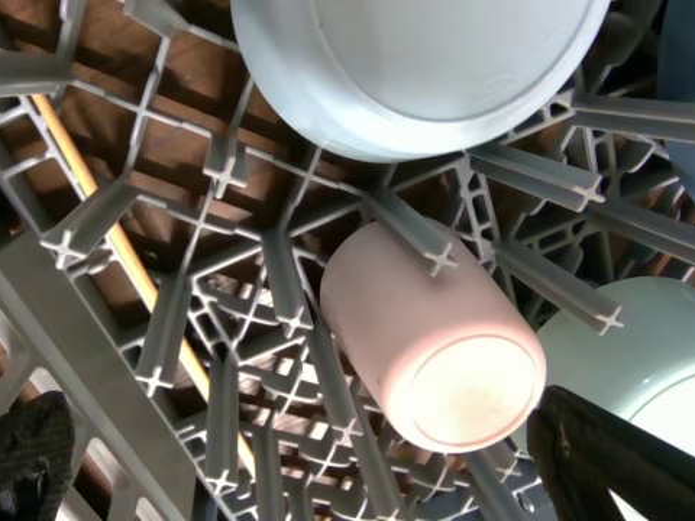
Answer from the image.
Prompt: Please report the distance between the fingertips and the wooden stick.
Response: About 0.152 metres.

